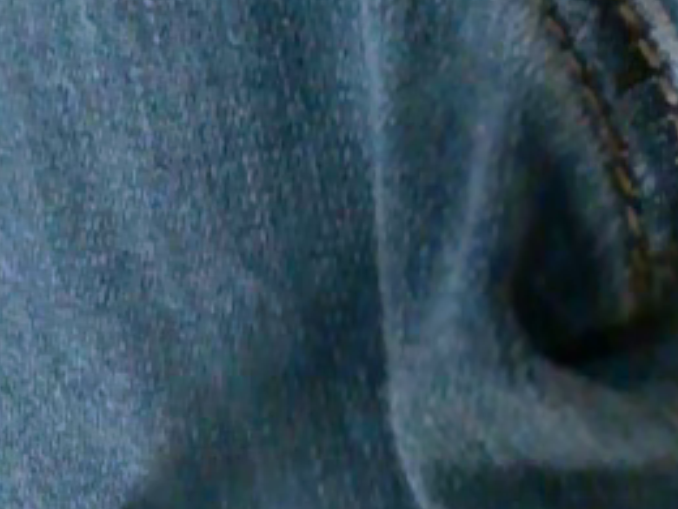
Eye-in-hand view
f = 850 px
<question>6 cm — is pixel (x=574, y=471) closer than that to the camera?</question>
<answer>no</answer>
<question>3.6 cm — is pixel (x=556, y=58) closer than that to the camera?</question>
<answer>no</answer>
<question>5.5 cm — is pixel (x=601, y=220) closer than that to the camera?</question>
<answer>no</answer>
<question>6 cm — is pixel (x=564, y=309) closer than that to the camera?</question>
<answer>no</answer>
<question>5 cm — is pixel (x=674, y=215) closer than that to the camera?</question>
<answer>no</answer>
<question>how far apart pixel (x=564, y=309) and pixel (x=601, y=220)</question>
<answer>10 mm</answer>
